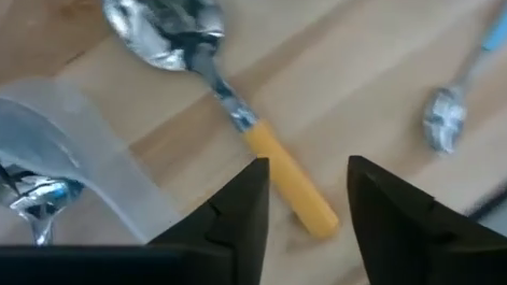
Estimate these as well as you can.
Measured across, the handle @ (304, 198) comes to 0.017 meters.
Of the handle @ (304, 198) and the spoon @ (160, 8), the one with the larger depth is the handle.
